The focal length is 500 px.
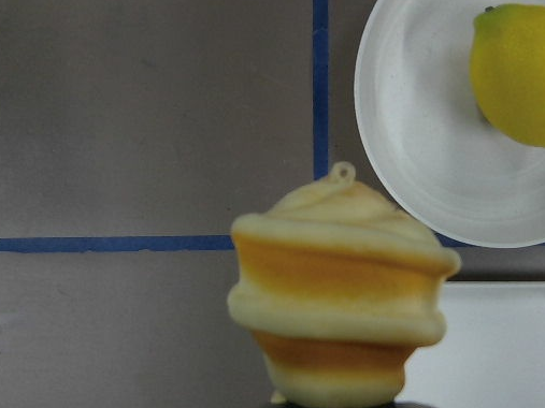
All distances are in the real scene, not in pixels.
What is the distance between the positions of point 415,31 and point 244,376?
257 millimetres

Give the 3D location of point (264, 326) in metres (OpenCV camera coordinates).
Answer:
(-0.002, 0.029, 0.119)

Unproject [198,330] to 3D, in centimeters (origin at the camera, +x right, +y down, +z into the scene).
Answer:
(-5.0, 8.6, 34.4)

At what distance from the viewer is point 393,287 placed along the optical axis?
0.384ft

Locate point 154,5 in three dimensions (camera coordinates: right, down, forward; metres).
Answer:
(-0.073, -0.122, 0.312)

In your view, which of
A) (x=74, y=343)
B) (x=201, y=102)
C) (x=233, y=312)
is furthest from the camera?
(x=74, y=343)

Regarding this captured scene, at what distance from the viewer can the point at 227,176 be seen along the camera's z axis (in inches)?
12.94

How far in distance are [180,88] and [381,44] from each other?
0.423 feet

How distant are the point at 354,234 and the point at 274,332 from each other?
30 mm

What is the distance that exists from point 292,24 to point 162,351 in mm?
234

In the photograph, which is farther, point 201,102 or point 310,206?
point 201,102

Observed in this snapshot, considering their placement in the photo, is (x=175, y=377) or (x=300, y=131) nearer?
(x=300, y=131)

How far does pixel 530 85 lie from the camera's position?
10.36 inches

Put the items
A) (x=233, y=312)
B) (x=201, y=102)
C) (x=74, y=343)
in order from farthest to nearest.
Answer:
(x=74, y=343) > (x=201, y=102) > (x=233, y=312)

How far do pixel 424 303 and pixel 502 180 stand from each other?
24.4 cm

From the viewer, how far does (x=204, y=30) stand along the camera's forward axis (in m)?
0.315

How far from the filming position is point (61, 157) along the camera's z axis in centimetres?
32.4

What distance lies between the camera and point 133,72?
317mm

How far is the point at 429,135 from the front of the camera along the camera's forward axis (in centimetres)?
32.4

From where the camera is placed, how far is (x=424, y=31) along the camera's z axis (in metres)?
0.313

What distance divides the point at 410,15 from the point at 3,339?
33.8cm

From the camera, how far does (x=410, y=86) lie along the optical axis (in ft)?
1.047

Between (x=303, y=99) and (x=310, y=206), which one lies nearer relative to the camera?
(x=310, y=206)
